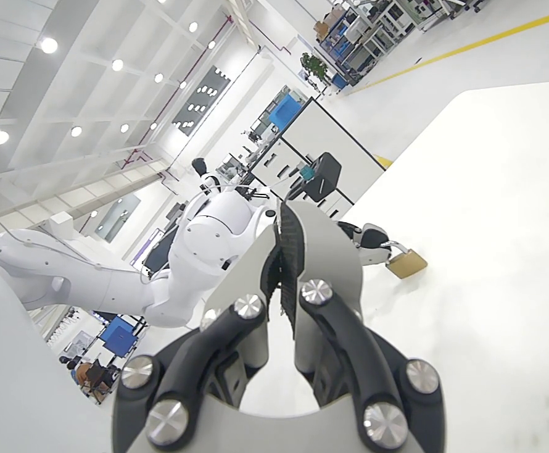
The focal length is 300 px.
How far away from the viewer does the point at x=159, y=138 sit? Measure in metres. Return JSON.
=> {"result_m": 7.14}
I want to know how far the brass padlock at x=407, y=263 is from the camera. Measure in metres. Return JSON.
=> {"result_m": 0.41}
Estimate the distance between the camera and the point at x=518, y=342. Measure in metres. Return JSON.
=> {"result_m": 0.25}
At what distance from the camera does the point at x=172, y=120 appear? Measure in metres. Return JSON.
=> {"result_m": 6.97}
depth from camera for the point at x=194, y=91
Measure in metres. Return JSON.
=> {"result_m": 6.76}
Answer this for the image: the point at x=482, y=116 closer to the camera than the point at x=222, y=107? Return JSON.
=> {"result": true}
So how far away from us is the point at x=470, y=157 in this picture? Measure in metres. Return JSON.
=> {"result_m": 0.47}
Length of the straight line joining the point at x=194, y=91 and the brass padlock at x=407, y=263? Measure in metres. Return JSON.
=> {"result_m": 7.42}
